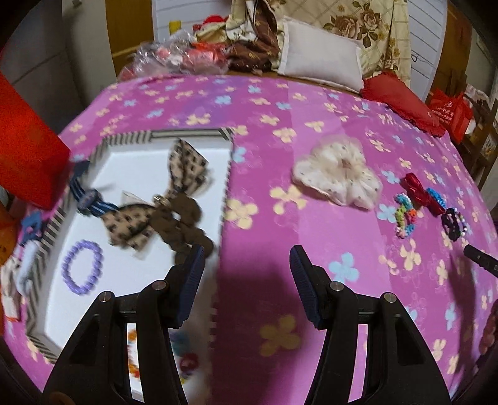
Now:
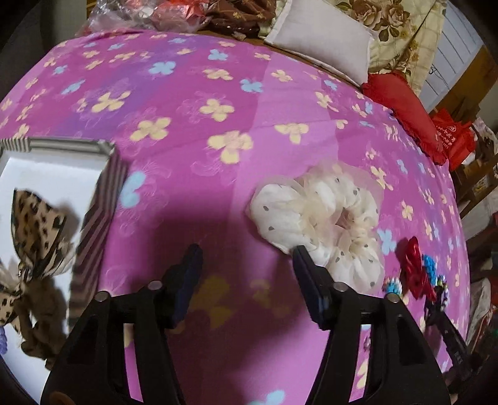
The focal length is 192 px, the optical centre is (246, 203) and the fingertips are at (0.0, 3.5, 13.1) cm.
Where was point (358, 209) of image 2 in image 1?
[349, 156]
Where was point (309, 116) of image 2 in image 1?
[323, 117]
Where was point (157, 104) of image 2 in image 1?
[233, 119]
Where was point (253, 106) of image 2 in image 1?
[288, 116]
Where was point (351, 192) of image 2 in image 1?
[342, 149]
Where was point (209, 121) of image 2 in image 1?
[269, 126]
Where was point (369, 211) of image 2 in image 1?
[356, 154]
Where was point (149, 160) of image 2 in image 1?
[244, 143]
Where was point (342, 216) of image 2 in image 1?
[343, 162]
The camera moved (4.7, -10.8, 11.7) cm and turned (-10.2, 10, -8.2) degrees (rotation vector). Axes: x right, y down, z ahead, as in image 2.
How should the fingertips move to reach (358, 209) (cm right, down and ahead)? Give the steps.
Match in image 1: (349, 156)
Lens distortion: too large to triangulate
Depth by eye ≈ 13.7 cm
Right of the camera ≈ 9.1 cm
Down from the camera ≈ 0.4 cm
From the fingertips = (right, down, depth) - fingertips = (9.1, 0.4, 13.7) - (0.0, 3.5, 13.1) = (9.1, -3.1, 0.6) cm
If I closed now, would that point be between the fingertips? no
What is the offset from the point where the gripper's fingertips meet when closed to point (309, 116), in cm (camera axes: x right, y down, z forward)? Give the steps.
Match in image 1: (323, 117)
Lens distortion: too large to triangulate
Depth by eye ≈ 23.6 cm
Right of the camera ≈ 8.7 cm
Down from the camera ≈ -12.1 cm
From the fingertips = (right, down, depth) - fingertips = (8.7, -12.1, 23.6) - (0.0, 3.5, 13.1) = (8.7, -15.6, 10.5) cm
If I closed now, would that point be between the fingertips? no
